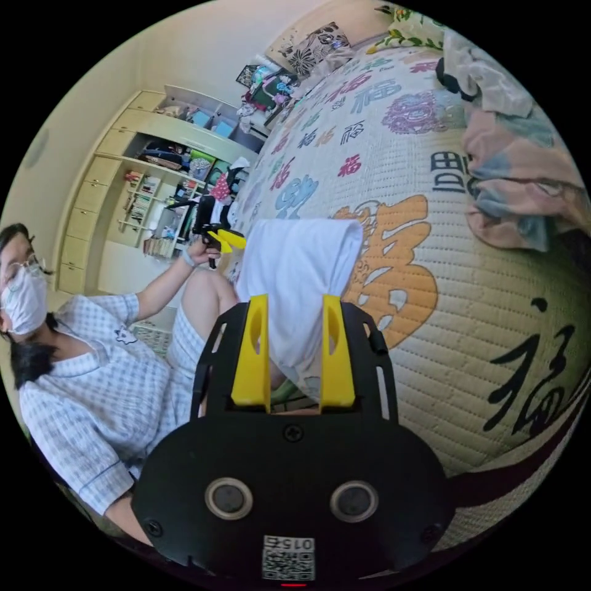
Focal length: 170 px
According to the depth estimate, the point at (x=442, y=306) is 0.104 m from the camera.
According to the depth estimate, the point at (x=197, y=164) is 1.741 m from the camera.
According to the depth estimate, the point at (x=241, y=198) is 0.806 m from the camera.
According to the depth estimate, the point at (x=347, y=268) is 0.179 m from the camera.
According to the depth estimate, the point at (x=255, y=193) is 0.590 m from the camera.
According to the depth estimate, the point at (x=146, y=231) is 1.947 m from the camera.
